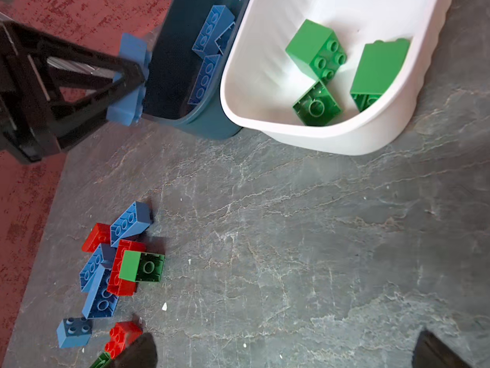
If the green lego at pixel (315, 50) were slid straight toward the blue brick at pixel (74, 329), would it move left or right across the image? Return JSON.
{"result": "left"}
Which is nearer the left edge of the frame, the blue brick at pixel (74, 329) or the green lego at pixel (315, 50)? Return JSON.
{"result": "the blue brick"}
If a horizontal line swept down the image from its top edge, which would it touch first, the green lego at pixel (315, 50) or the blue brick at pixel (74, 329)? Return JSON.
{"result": "the green lego"}
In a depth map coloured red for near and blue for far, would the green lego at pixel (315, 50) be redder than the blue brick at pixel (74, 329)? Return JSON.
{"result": "yes"}
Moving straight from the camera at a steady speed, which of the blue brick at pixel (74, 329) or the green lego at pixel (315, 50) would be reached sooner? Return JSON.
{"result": "the green lego"}
